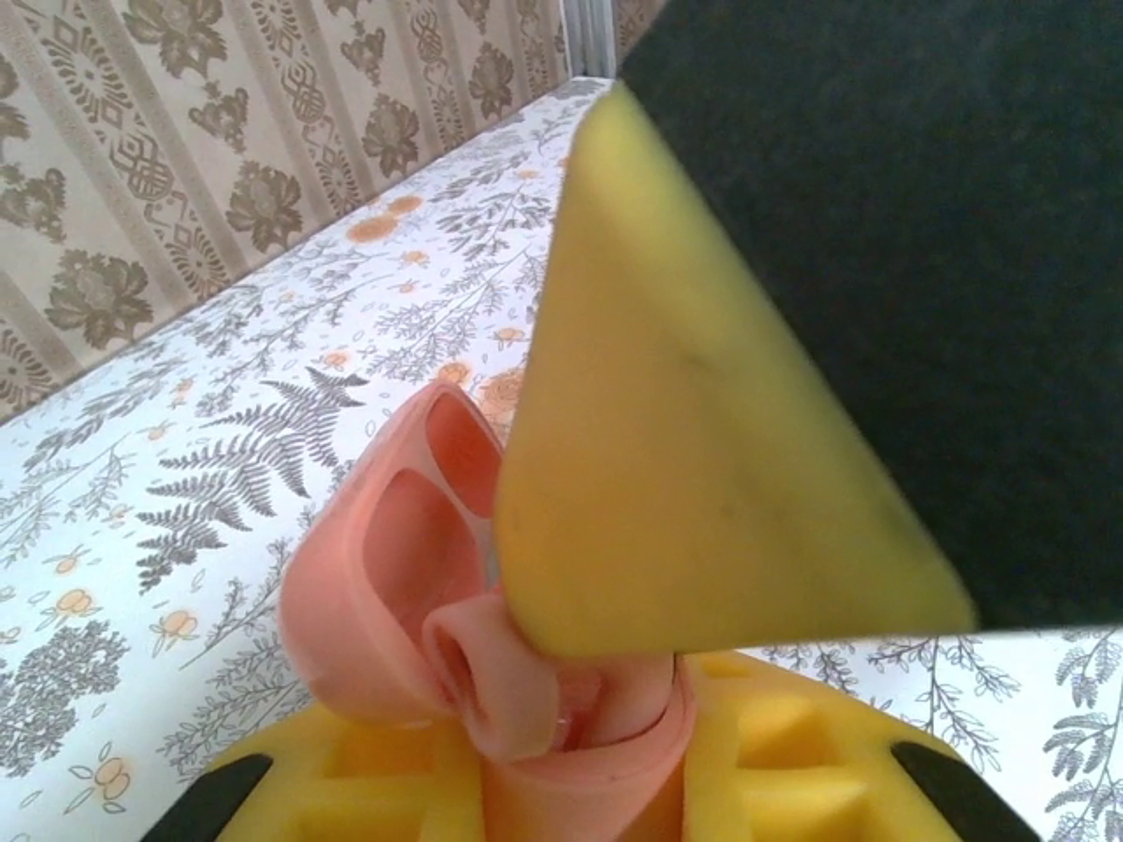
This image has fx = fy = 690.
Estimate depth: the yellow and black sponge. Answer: In this image, the depth of the yellow and black sponge is roughly 3.0 cm.
